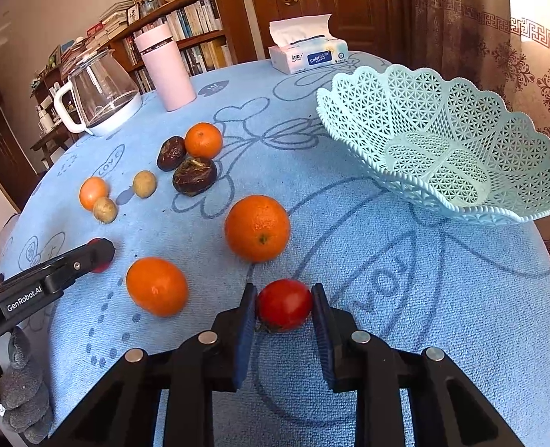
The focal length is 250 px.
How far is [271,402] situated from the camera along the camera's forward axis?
9.5cm

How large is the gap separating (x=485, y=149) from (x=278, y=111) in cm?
23.9

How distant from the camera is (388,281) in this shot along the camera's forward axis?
0.412 ft

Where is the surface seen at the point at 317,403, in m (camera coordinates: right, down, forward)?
(0.019, 0.083, 0.091)

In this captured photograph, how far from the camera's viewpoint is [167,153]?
23.0 centimetres

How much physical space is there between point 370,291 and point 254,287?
0.06 meters

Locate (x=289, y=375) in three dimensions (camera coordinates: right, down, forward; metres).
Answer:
(0.007, 0.074, 0.103)

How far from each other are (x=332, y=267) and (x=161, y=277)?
0.323 ft

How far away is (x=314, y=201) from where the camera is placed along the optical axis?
0.17m

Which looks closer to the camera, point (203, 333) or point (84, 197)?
point (203, 333)

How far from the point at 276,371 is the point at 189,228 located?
125 millimetres

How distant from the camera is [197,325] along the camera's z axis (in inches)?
5.17

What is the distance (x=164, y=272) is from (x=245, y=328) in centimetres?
6.7

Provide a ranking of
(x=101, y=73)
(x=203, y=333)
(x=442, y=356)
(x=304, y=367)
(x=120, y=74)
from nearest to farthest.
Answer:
(x=442, y=356), (x=203, y=333), (x=304, y=367), (x=101, y=73), (x=120, y=74)

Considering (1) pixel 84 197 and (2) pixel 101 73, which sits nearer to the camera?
(1) pixel 84 197

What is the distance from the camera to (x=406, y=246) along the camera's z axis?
136 mm

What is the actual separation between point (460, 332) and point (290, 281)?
0.10m

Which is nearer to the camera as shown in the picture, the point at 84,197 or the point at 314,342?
the point at 314,342

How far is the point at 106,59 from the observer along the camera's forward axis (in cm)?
34.6

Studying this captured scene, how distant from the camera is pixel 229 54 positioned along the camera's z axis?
1.00 m

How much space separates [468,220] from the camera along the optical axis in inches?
3.83

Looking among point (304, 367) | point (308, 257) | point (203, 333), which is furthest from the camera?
point (308, 257)

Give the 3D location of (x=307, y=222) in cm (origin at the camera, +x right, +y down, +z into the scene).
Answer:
(2.2, -0.1, 16.5)
